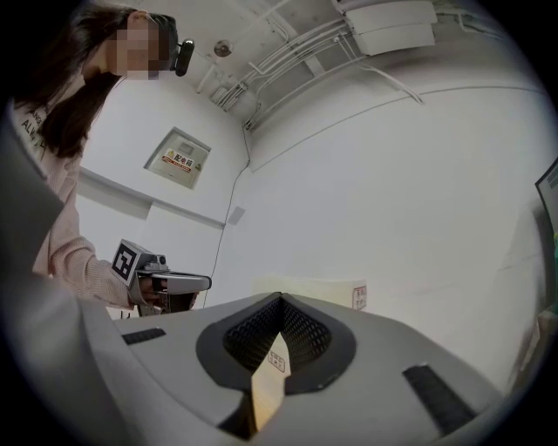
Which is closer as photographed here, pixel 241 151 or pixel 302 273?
pixel 302 273

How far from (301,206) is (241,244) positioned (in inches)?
23.67

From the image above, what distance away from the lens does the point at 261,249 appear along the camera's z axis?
91.5 centimetres

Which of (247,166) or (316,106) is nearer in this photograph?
(316,106)

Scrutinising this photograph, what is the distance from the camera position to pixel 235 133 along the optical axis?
1.513 metres

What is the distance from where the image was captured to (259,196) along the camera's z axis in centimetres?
115.2

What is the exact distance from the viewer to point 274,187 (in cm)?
105.4

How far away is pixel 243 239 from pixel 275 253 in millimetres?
395

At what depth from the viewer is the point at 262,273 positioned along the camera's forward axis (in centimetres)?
82.5

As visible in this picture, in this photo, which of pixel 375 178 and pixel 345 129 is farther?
pixel 345 129

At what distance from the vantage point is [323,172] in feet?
2.586

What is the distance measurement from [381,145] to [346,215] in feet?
1.546

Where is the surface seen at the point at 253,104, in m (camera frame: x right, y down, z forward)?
(-0.355, -1.604, 1.390)

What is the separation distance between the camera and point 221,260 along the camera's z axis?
110.3cm

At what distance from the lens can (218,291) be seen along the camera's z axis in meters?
1.047

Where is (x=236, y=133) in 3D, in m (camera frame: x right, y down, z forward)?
(-0.575, -1.206, 1.519)

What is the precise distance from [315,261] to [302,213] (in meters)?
0.295
